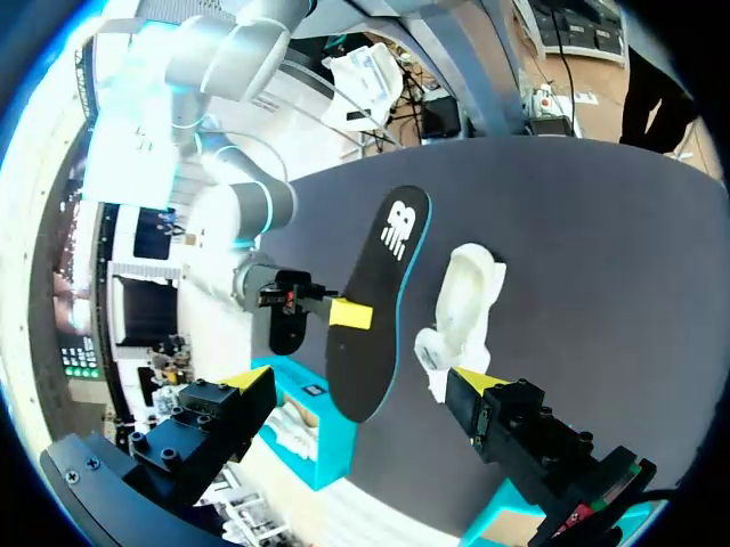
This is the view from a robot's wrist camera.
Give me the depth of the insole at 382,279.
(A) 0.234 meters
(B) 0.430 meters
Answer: A
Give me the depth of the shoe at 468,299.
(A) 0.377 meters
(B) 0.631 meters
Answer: A
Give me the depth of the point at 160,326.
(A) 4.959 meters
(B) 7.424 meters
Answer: A
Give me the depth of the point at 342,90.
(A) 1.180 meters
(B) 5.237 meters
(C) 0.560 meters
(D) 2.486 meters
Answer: A
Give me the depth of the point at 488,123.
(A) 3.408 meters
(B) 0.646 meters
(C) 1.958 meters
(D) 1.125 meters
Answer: B
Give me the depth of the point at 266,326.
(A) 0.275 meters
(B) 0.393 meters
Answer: A
